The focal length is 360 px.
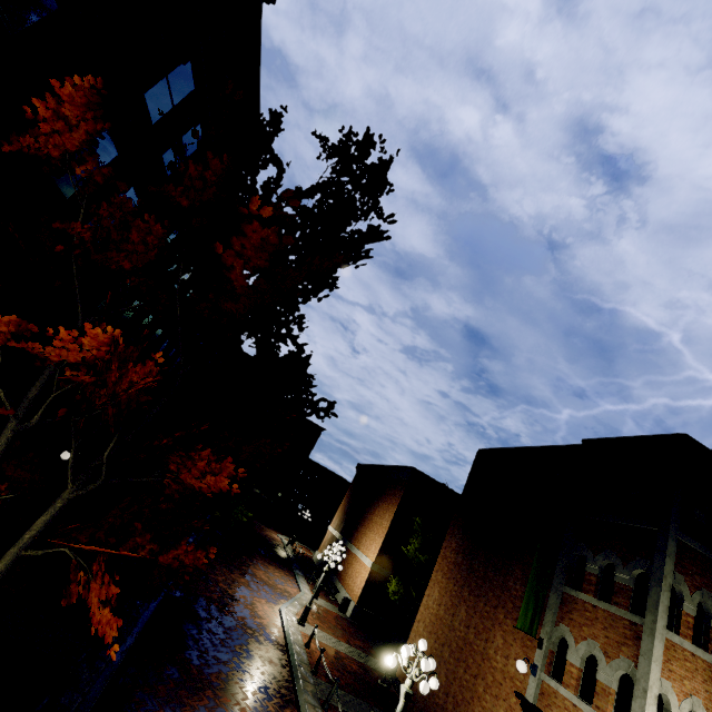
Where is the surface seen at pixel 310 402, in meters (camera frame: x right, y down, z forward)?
(-2.12, 2.18, 16.78)

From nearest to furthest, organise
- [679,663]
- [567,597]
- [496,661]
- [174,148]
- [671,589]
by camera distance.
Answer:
1. [174,148]
2. [679,663]
3. [671,589]
4. [567,597]
5. [496,661]

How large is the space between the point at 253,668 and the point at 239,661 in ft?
1.66

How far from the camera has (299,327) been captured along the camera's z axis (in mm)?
7168

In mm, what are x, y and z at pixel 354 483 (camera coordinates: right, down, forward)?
(-178, 13597, 38000)

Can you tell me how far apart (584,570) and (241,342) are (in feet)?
92.1

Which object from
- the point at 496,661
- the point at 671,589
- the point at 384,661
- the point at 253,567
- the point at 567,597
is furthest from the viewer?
the point at 253,567

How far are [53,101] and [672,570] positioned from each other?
15443mm

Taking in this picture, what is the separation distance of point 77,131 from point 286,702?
591 inches

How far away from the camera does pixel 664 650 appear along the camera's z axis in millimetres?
8891

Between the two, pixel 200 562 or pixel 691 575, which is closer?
pixel 200 562

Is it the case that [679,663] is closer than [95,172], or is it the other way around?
[95,172]

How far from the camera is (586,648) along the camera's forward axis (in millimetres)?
10062

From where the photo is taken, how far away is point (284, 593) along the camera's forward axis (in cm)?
2108

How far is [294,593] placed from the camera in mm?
22141

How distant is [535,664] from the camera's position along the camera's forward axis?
1090 cm

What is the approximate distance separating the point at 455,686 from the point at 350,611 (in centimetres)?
1148

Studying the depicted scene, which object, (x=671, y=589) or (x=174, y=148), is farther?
(x=671, y=589)

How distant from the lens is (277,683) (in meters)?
11.7

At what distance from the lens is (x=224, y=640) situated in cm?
1250

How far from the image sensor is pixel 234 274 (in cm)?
524

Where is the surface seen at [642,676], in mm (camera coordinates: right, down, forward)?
(6878, 7706, 8547)

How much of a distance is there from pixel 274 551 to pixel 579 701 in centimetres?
2602
